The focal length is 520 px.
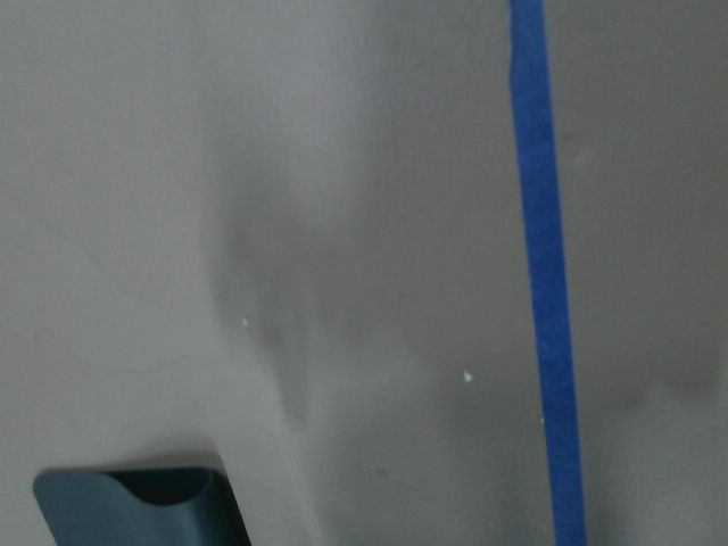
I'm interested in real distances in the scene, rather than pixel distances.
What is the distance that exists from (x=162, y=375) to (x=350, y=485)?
83mm

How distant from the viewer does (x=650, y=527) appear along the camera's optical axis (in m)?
0.17

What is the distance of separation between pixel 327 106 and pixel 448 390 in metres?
0.10

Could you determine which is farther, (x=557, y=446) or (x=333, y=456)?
(x=333, y=456)

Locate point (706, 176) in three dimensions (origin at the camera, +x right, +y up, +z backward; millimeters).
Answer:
(92, 25, -140)

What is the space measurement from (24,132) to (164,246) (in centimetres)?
6.2

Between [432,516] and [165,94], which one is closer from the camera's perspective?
[165,94]

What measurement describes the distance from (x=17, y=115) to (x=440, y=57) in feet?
0.47

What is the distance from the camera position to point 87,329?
202 mm

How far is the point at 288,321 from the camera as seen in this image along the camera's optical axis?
0.595ft

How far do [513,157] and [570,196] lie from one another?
0.064 ft

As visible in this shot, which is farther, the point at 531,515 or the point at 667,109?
the point at 531,515

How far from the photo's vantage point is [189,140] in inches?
6.64

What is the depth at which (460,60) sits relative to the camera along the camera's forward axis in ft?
0.47

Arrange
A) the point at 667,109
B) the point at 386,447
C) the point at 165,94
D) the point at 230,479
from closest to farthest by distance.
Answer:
the point at 667,109 < the point at 165,94 < the point at 386,447 < the point at 230,479

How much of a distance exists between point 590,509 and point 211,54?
0.19 metres

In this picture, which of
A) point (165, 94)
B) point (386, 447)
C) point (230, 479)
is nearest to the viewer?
point (165, 94)

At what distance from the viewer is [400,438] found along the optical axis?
186 millimetres

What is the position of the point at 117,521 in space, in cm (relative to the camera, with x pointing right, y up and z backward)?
(-10.3, -10.5, -21.9)

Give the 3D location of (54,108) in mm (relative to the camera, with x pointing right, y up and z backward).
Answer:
(-104, 55, -176)

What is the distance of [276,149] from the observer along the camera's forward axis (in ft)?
0.54

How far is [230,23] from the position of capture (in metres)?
0.15

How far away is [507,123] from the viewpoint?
14.6 cm
